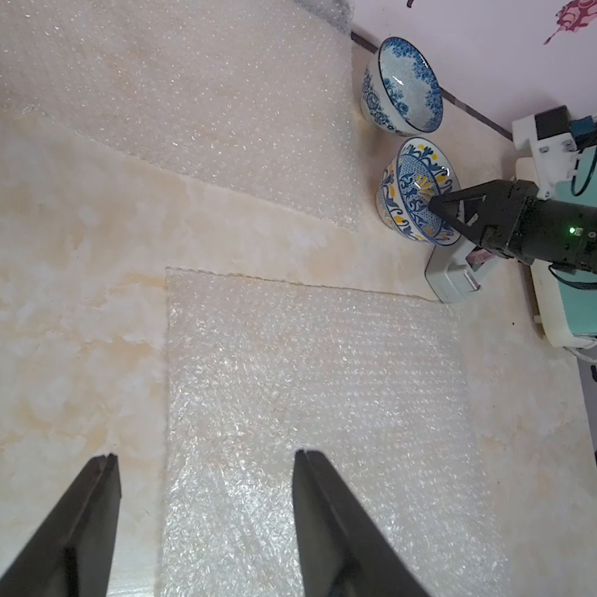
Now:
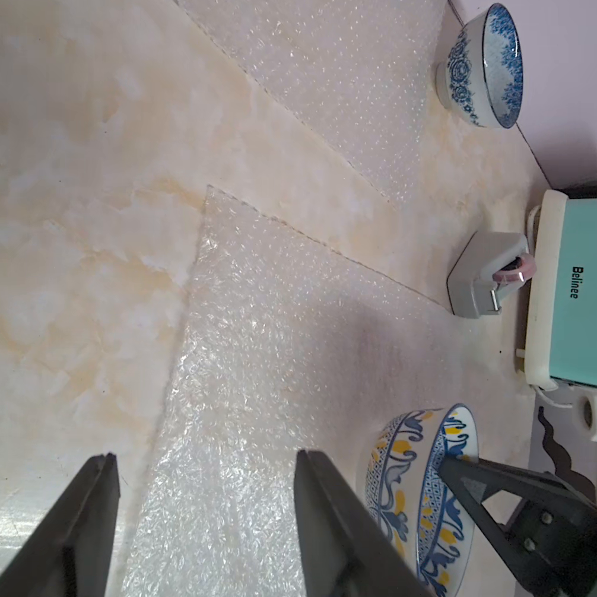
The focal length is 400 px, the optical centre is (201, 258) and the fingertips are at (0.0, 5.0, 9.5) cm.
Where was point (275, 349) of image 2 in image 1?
[254, 379]
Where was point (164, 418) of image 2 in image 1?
[168, 455]
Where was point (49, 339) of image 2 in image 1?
[66, 414]
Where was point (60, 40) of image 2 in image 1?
[34, 206]
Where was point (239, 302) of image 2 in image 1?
[209, 349]
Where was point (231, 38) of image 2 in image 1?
[160, 155]
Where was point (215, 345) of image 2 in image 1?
[196, 388]
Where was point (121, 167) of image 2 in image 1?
[94, 277]
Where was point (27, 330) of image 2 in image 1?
[49, 412]
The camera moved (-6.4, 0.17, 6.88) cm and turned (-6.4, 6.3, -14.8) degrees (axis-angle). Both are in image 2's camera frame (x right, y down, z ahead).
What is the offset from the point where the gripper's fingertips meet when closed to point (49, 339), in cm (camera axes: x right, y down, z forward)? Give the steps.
Match in image 1: (66, 414)
Lens distortion: small
Corrected for the turn = (66, 414) rotated by (6.4, -6.3, 14.8) degrees = (-10, 326)
Disparity in x = -10 - 49 = -59 px
Pixels from centre = -10 - 201 = -211 px
Depth = (focal length * move right - pixels from centre * move ahead) / disparity = (400 * (-6.4) - (-211) * 6.88) / (-59) = (-2560 - (-1451.68)) / (-59) = -1108.32 / (-59) = 18.8 cm
Right of the camera ~ -7.2 cm
Down from the camera ~ 3.5 cm
Offset = (right, down, depth) - fingertips = (-7.2, 3.5, 18.8) - (0.0, 5.0, 9.5) = (-7.2, -1.5, 9.3) cm
Would closing now pinch that exact spot? no
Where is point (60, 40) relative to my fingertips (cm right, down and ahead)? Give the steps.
Match in image 1: (34, 206)
Lens distortion: small, but non-square pixels can throw off triangulation
Depth by eye ~ 19.3 cm
Right of the camera ~ -6.8 cm
Down from the camera ~ -9.9 cm
Offset = (right, down, depth) - fingertips = (-6.8, -9.9, 19.3) - (0.0, 5.0, 9.5) = (-6.8, -14.9, 9.8) cm
Would closing now pinch that exact spot? no
